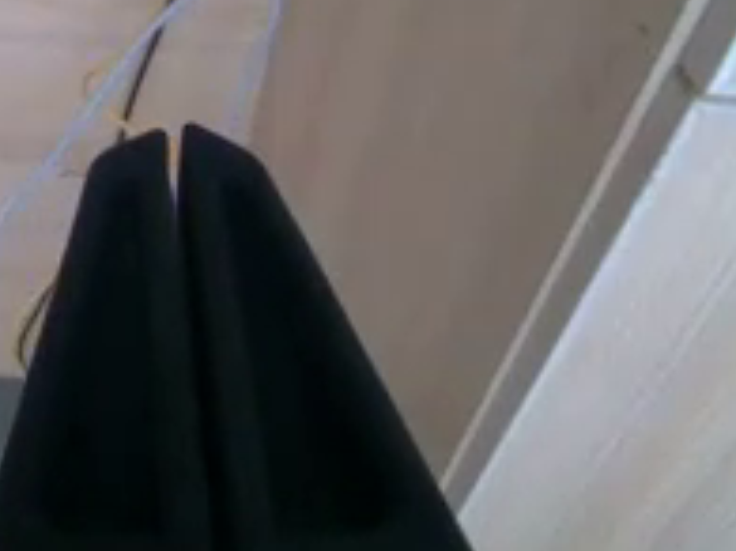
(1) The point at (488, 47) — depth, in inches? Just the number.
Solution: 20.1
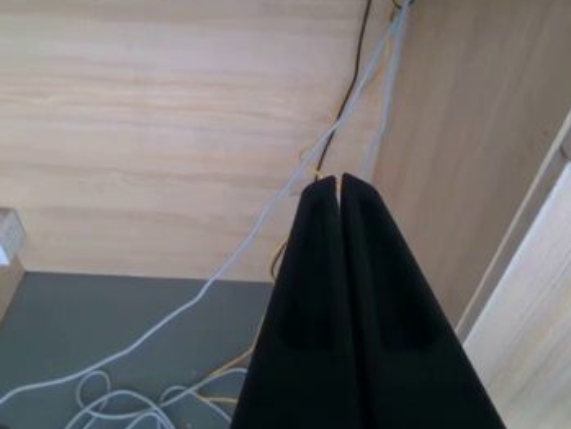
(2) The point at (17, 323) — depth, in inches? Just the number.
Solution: 44.1
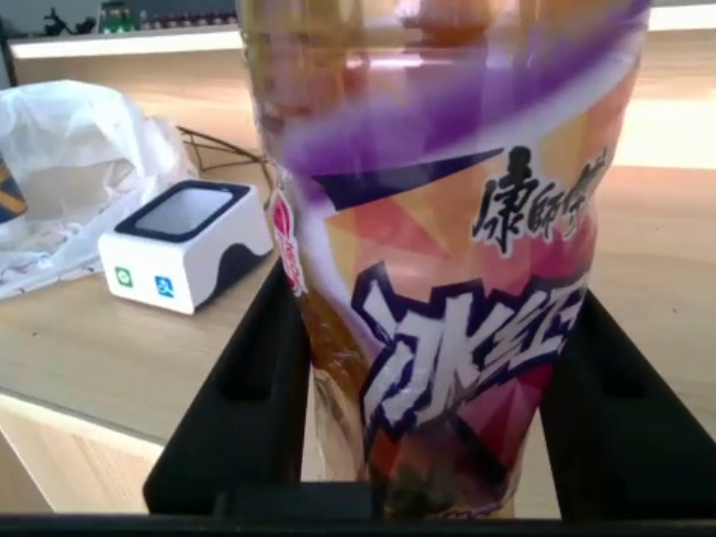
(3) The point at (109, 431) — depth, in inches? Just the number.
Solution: 12.1
